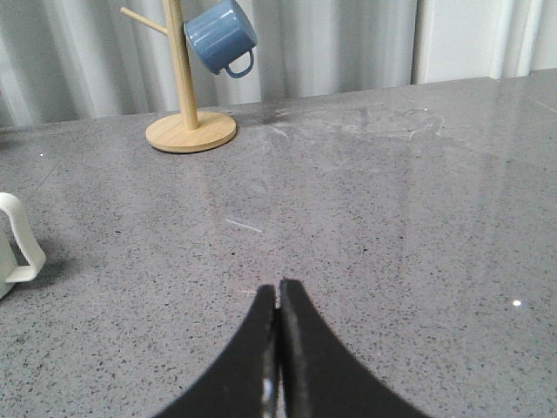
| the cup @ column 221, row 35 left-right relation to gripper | left |
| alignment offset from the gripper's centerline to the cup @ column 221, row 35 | left: 65 mm, then up: 75 mm |
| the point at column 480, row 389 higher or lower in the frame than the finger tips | lower |
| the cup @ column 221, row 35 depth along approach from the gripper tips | 439 mm |
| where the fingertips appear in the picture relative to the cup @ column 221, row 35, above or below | below |
